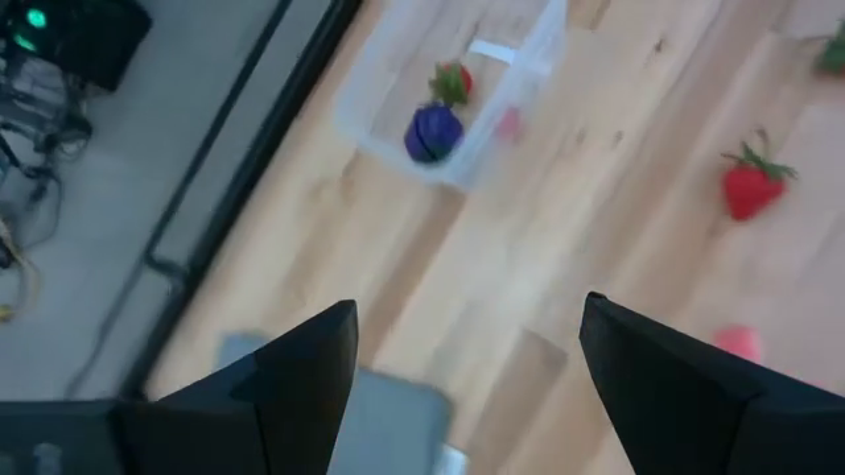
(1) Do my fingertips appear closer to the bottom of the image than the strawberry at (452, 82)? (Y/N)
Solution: Y
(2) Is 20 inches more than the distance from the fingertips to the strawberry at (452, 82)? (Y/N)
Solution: Y
